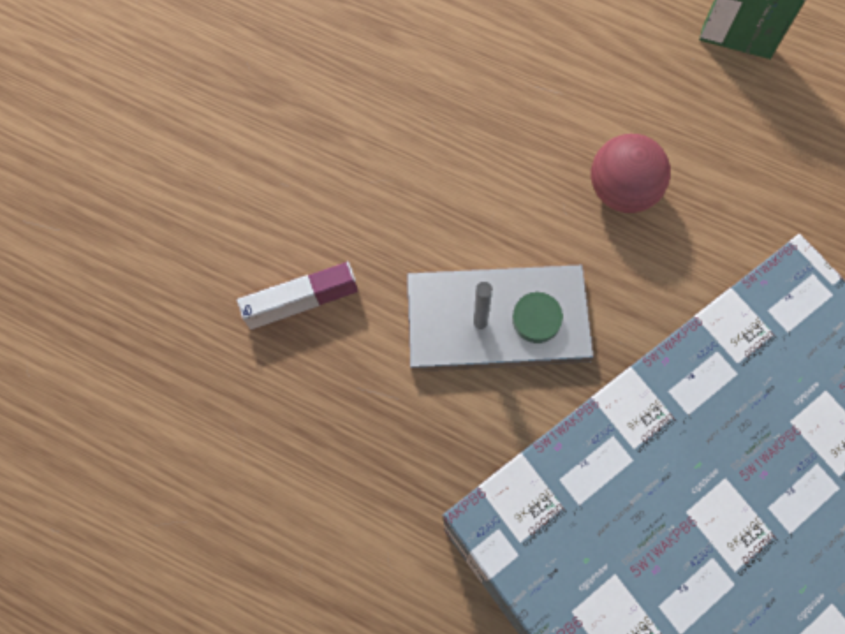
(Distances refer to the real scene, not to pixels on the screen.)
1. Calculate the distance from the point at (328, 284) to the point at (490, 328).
Approximately 3.1 in.
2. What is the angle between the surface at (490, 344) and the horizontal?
Approximately 0°.
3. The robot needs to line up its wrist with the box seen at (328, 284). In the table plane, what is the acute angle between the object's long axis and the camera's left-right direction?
Approximately 20°.
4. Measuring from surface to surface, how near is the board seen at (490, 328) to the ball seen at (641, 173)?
Approximately 1.3 in.
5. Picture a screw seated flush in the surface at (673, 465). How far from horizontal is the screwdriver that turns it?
Approximately 90°.
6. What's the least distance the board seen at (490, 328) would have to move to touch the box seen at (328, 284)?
Approximately 1.0 in.
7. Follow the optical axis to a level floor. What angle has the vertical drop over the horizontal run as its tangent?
Approximately 71°.
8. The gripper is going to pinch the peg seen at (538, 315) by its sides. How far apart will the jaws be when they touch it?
Approximately 0.9 in.
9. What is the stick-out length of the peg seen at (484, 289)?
Approximately 1.8 in.
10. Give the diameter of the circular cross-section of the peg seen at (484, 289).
Approximately 0.3 in.
